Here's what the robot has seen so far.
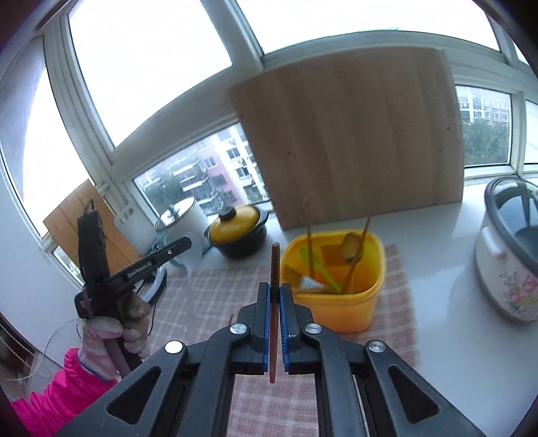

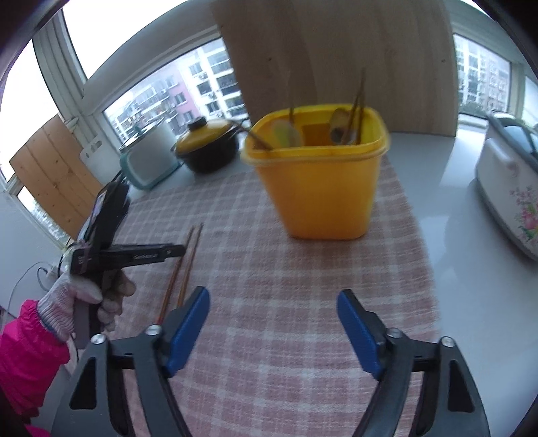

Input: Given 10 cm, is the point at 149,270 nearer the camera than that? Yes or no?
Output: No.
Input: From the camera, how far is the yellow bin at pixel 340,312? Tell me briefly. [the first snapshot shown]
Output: About 24.5 cm from the camera.
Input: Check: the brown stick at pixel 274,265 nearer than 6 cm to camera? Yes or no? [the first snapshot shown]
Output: No.
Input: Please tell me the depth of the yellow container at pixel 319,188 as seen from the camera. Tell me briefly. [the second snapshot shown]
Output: Approximately 18.9 cm.
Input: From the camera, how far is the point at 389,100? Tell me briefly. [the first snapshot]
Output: About 32.5 cm from the camera.
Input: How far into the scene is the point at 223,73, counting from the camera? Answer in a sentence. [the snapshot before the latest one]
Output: The camera is 39.0 cm from the point at 223,73.
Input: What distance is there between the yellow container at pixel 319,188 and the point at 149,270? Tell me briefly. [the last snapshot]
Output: Roughly 31.8 cm in a straight line.
